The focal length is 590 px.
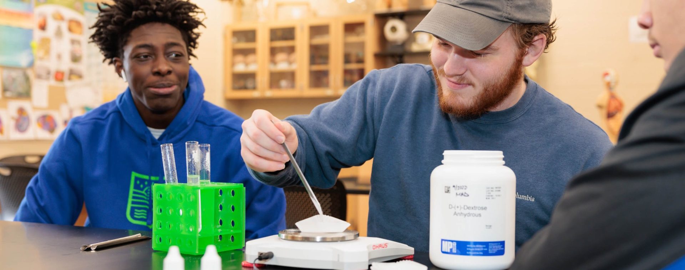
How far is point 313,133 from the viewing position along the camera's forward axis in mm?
1299

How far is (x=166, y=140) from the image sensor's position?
168cm

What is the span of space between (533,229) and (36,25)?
3541 millimetres

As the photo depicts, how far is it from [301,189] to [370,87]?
60 cm

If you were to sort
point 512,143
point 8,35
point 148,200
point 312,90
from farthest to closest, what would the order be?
1. point 312,90
2. point 8,35
3. point 148,200
4. point 512,143

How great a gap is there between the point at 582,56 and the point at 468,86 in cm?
361

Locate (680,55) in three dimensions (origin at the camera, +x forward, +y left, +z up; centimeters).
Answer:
(53, -30, 7)

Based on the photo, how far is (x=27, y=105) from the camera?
3678 mm

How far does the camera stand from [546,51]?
1.42 meters

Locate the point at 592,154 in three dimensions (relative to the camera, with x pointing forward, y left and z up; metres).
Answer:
(1.17, -0.50, -0.04)

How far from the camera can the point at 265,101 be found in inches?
224

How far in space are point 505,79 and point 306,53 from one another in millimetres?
4047

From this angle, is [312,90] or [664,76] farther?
[312,90]

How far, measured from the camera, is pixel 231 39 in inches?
219

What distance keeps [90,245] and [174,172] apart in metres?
0.18

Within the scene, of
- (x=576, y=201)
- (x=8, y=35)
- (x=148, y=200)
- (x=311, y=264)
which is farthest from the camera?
(x=8, y=35)

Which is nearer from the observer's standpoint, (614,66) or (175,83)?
(175,83)

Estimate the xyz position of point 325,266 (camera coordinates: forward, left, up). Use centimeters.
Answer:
(82, 2, -18)

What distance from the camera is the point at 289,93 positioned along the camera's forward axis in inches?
208

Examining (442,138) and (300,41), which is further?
(300,41)

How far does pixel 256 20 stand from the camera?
5.67 m

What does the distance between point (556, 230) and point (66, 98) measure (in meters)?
3.99

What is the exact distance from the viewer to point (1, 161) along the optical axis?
3.23 metres
